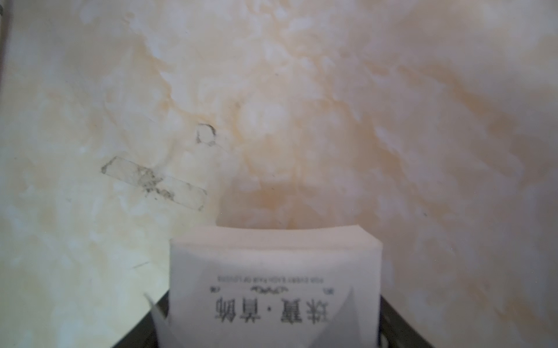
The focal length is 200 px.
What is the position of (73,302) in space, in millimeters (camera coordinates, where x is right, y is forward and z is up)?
(-113, 111, -72)

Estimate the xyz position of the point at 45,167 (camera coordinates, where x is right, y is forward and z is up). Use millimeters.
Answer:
(-141, 121, 0)

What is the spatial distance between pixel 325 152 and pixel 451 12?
9.7 centimetres

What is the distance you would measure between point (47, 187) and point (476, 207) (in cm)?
23.9

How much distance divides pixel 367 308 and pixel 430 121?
91 millimetres

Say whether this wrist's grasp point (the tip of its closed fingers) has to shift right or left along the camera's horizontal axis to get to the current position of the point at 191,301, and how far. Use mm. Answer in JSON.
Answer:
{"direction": "left", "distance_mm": 25}

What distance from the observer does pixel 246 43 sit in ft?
0.378

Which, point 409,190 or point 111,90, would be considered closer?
point 409,190

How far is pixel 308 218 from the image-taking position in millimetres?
102

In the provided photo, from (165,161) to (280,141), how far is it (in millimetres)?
68

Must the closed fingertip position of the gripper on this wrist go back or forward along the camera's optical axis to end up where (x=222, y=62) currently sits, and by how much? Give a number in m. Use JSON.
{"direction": "forward", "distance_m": 0.021}

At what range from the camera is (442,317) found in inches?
3.60

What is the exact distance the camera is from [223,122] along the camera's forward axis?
0.368 ft

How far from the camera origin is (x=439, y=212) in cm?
9.6

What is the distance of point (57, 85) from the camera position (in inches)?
4.98

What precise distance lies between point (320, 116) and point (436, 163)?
0.203 feet

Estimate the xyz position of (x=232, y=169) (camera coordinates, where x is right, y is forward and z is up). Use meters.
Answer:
(-0.022, 0.109, -0.001)

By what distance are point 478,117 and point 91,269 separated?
0.222 metres

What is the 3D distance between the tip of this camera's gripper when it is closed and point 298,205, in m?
0.036

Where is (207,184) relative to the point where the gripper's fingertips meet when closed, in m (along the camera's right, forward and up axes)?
(-0.037, 0.014, 0.042)

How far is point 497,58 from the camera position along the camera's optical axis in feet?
0.328

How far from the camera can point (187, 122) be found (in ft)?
0.375

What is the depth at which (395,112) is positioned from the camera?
0.103 metres

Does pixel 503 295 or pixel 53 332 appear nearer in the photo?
pixel 503 295
